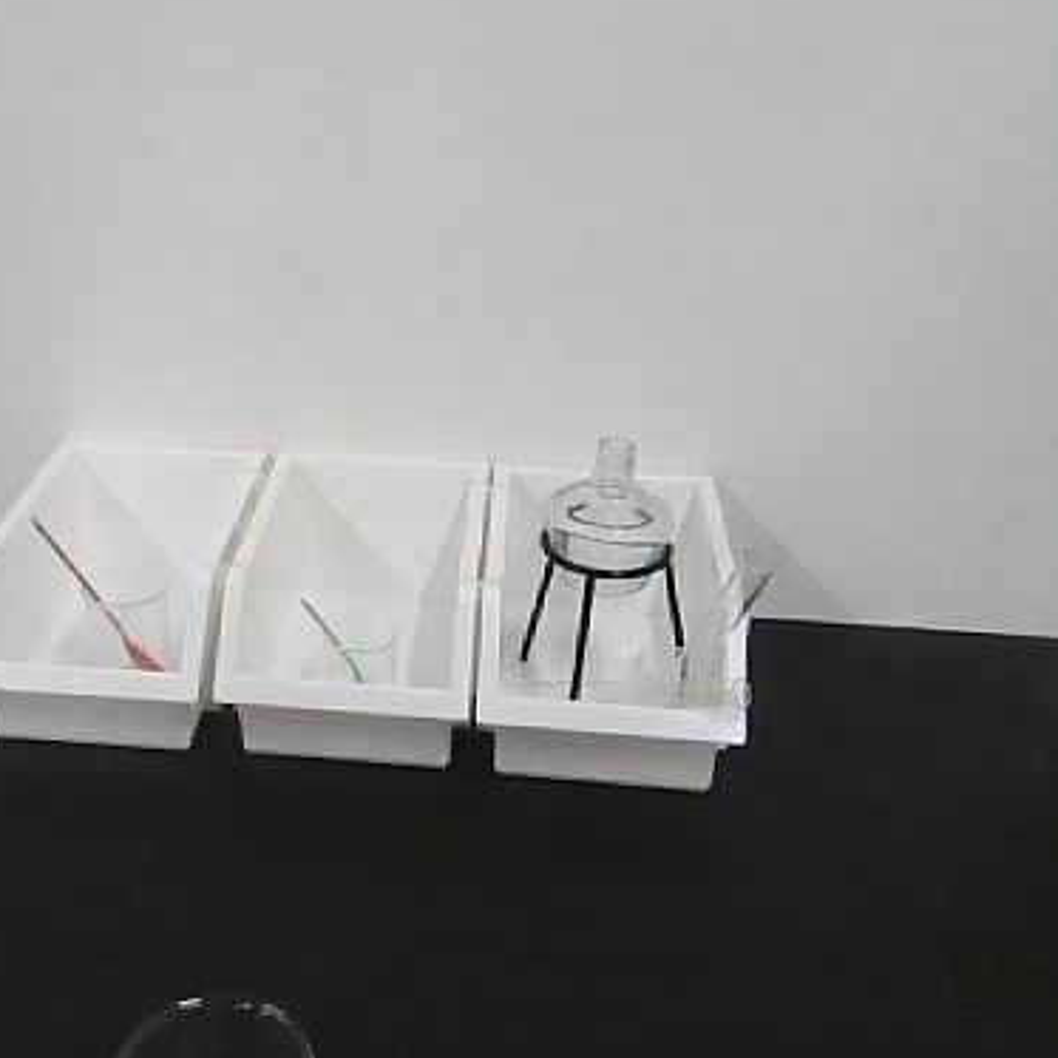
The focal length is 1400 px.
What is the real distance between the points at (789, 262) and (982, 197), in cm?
12.4
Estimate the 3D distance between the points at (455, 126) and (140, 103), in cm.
20.9
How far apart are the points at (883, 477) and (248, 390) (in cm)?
45.1
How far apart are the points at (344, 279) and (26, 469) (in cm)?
28.6
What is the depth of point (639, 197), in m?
0.916
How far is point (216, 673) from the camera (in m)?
0.855
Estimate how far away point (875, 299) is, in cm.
92.2
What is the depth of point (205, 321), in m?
0.984
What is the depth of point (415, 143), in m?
0.915
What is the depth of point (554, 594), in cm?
101.0
